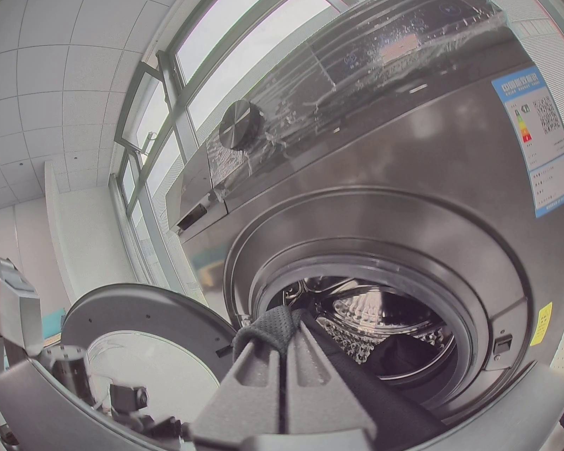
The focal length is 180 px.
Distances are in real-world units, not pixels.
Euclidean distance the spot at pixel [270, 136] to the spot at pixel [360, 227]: 12 cm
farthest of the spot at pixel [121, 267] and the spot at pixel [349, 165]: the spot at pixel [121, 267]
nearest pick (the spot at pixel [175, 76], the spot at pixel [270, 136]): the spot at pixel [270, 136]
